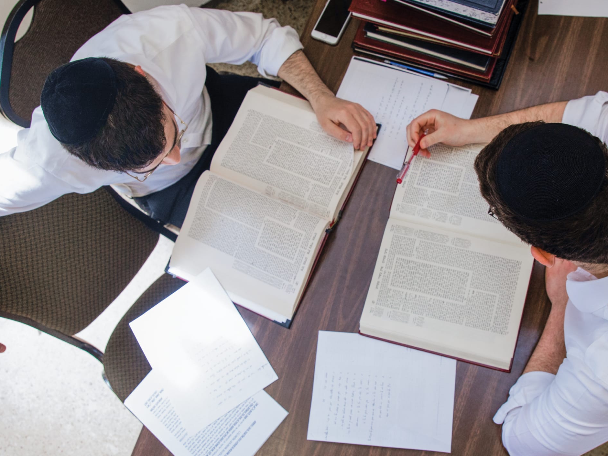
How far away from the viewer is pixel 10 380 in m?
2.14

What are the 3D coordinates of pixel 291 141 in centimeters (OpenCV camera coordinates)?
(-3, -22, 123)

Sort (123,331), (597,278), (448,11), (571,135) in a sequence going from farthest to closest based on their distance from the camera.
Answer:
(123,331) > (448,11) > (597,278) > (571,135)

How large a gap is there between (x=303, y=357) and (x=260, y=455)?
0.22m

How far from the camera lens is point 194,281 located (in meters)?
1.19

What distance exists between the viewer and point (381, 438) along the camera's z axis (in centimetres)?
102

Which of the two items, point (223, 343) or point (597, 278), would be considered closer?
point (597, 278)

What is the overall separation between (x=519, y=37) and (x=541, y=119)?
0.24m

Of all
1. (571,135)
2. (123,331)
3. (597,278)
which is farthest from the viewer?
(123,331)

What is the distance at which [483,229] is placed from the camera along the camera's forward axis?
3.45 feet

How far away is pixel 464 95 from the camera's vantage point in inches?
47.1

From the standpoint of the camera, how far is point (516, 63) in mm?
1193

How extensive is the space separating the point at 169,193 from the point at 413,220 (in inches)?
31.9

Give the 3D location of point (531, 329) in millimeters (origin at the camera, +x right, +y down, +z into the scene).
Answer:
(495, 221, 1010)

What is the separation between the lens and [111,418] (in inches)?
80.6

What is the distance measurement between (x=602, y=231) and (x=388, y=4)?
0.75 meters

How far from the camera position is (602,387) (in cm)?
82

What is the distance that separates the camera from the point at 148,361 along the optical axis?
126cm

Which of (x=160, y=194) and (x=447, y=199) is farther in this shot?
(x=160, y=194)

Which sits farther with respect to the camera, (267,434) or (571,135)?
(267,434)

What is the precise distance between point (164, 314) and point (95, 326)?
1.12 metres

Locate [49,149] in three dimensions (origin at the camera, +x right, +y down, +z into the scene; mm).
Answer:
(-571, -179, 1194)

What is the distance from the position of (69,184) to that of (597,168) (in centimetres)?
116
